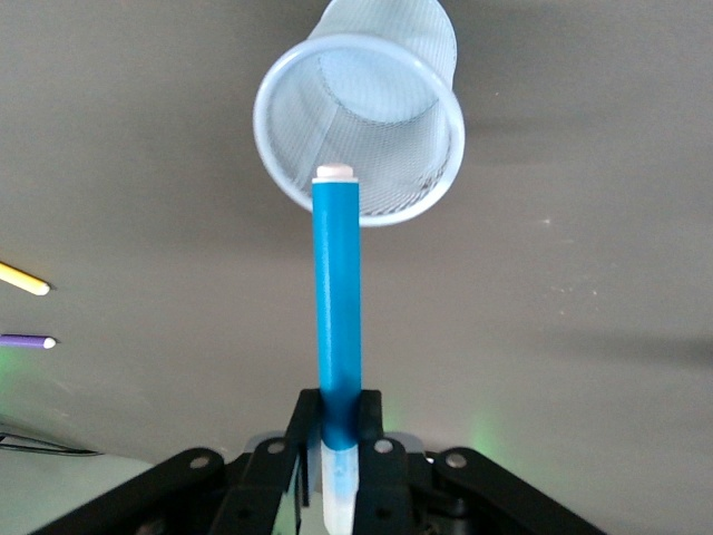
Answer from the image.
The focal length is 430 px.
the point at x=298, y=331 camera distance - 473 millimetres
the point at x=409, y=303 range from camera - 403 millimetres
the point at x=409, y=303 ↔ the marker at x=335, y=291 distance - 271 millimetres
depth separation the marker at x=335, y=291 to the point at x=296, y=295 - 290 millimetres
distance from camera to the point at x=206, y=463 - 112 millimetres
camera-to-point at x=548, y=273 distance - 344 millimetres
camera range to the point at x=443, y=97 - 158 millimetres
